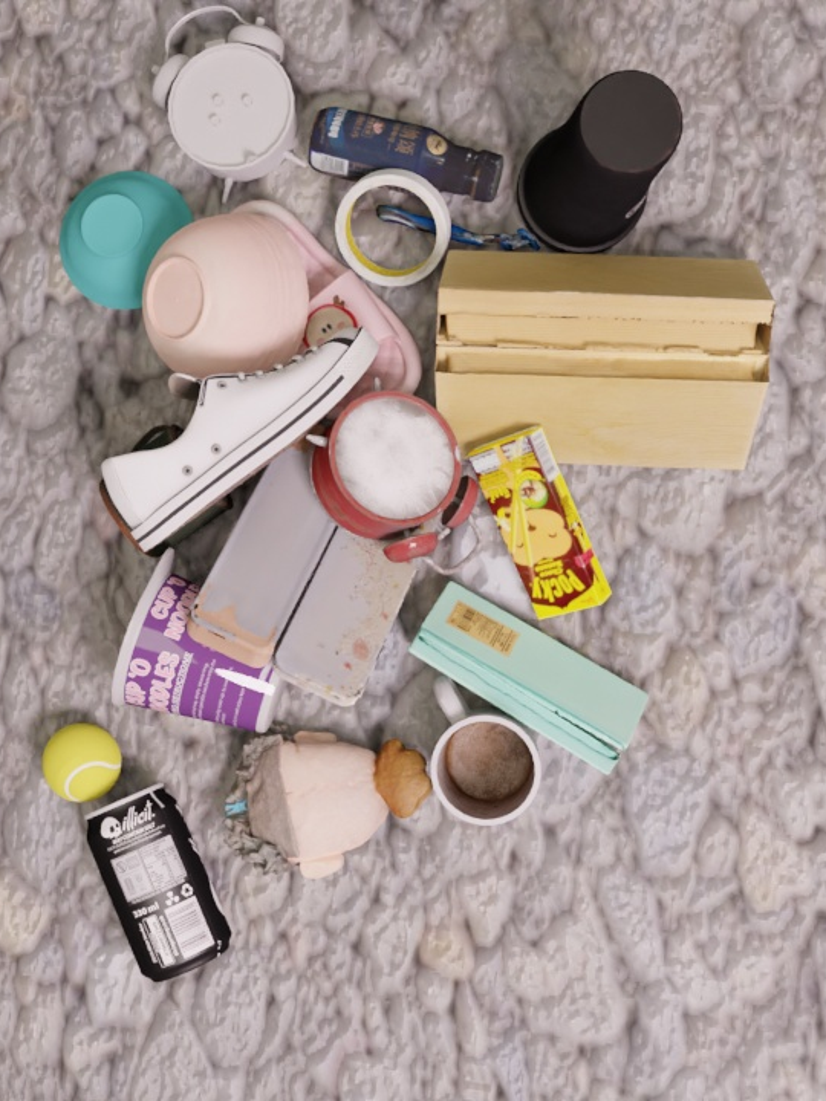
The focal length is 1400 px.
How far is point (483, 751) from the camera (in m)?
1.069
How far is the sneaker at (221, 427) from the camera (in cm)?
108.4
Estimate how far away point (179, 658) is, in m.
1.073
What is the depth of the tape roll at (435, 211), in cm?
115.2
